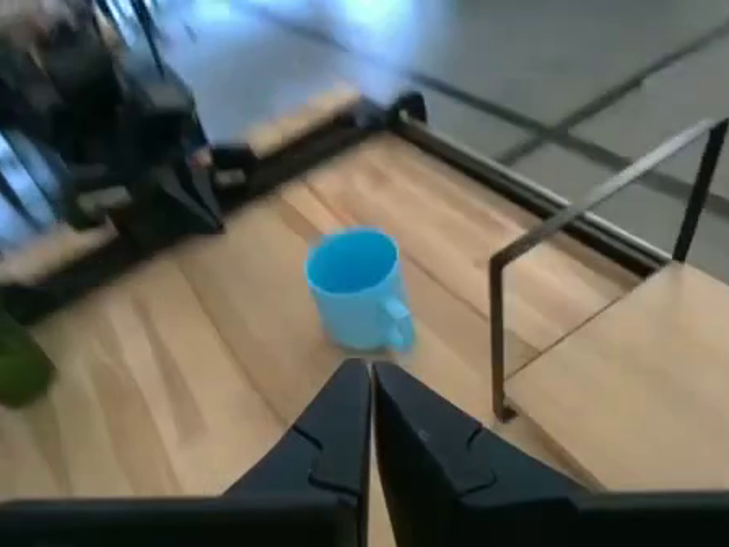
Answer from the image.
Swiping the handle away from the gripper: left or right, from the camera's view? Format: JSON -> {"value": "right"}
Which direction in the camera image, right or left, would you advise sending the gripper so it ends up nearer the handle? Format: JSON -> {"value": "right"}
